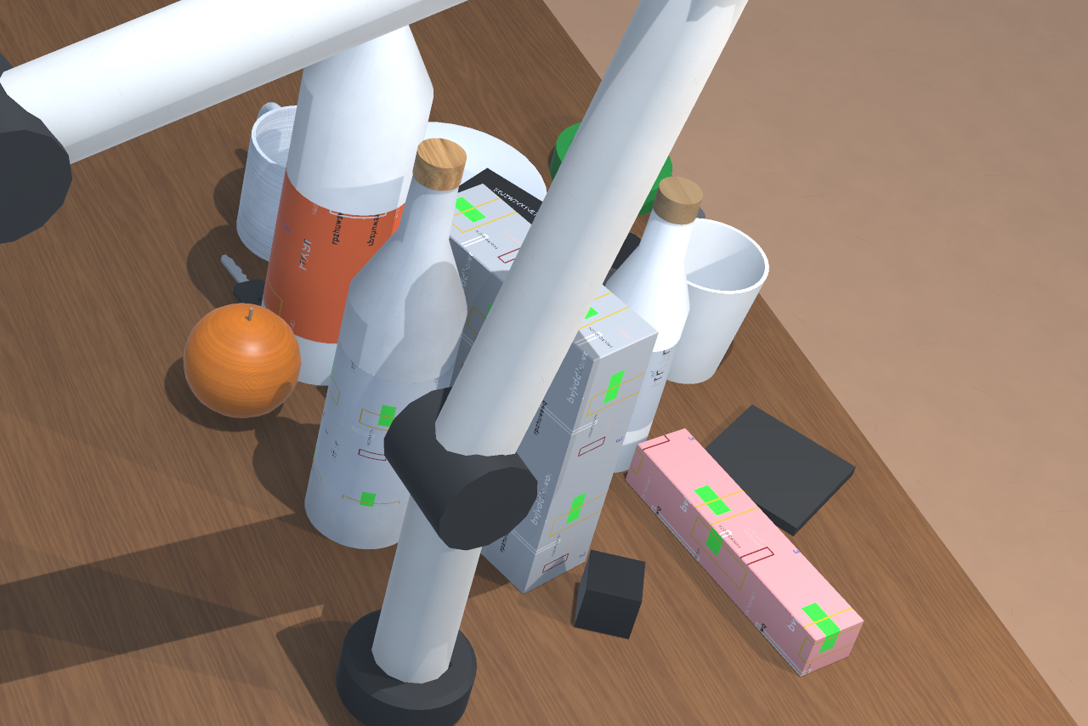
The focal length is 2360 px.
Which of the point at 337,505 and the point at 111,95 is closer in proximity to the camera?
the point at 111,95

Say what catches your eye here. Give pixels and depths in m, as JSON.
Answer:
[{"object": "box", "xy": [744, 552], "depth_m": 1.596}, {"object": "key", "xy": [244, 285], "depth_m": 1.747}]

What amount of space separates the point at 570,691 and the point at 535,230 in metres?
0.38

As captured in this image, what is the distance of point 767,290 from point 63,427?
1644mm

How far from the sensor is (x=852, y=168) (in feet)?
11.08

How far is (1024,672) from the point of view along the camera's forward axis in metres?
1.62

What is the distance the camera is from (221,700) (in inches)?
57.10

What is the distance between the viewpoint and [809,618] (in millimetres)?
1561

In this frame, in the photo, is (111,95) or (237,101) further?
(237,101)

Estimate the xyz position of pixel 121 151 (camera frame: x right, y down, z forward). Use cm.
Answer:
(-33.0, -16.5, 184.3)

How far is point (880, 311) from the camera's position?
10.280 ft

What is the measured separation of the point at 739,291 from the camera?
1710mm

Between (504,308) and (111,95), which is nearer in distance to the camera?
(111,95)

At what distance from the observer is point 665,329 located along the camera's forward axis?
5.251ft

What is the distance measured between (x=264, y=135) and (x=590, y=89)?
14.65 inches

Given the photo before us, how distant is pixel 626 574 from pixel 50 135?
2.045 feet

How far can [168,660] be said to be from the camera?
1465mm

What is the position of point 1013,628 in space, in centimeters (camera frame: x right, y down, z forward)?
(54.1, 30.6, 272.6)
